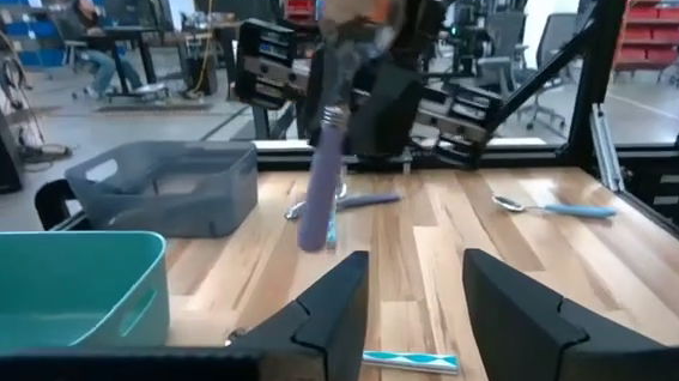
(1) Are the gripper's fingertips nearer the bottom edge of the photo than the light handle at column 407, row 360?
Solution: no
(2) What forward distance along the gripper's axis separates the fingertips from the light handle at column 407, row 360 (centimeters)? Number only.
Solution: 13.5
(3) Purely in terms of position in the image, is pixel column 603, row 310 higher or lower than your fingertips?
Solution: lower
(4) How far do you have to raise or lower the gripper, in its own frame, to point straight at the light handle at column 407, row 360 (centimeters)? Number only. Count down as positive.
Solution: 15.5
